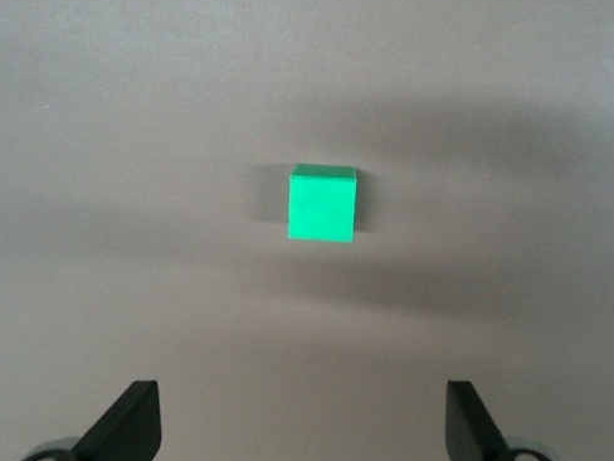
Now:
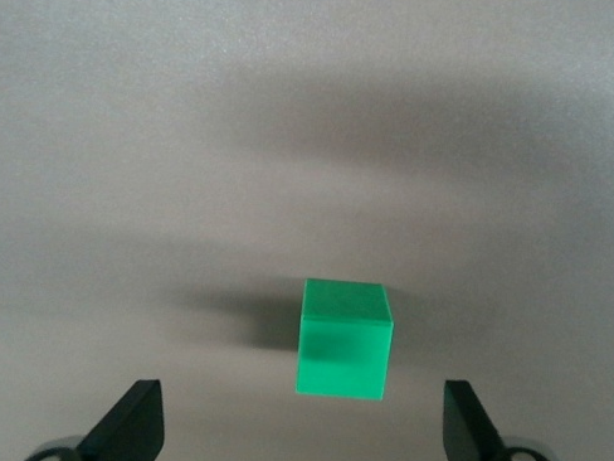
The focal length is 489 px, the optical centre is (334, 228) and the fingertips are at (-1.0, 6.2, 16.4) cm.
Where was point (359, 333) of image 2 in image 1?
[332, 188]
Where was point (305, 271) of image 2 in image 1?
[295, 158]
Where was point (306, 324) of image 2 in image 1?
[294, 182]
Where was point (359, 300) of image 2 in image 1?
[334, 171]
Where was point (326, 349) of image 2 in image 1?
[309, 202]
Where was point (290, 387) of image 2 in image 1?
[283, 242]
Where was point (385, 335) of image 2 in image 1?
[351, 188]
